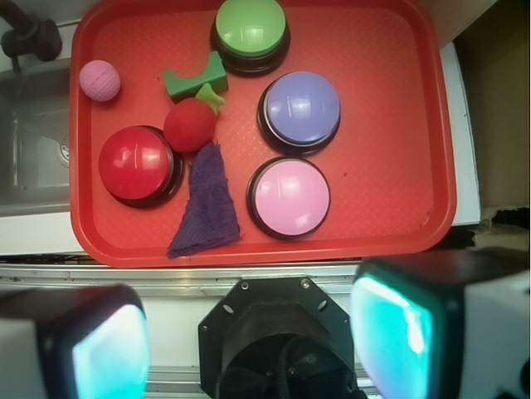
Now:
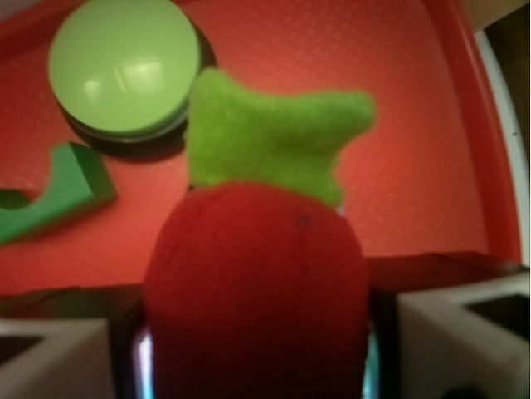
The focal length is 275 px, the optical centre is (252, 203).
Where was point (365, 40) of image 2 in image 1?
[372, 42]
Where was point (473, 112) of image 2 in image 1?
[430, 91]
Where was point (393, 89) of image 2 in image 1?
[383, 70]
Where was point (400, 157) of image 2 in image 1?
[380, 106]
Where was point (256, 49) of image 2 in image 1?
[313, 36]
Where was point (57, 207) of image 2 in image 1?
[207, 78]
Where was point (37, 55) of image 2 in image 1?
[202, 15]
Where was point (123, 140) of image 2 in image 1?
[242, 58]
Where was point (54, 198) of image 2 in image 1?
[207, 73]
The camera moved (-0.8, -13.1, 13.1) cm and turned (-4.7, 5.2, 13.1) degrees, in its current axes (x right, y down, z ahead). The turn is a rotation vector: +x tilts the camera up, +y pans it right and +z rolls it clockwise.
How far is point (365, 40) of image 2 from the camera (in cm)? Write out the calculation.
Same point in image 1: (372, 42)
Lens distortion: too large to triangulate
Depth ≈ 16.6 cm
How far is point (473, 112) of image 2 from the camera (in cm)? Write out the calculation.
Same point in image 1: (430, 91)
Lens distortion: too large to triangulate
Depth ≈ 17.0 cm
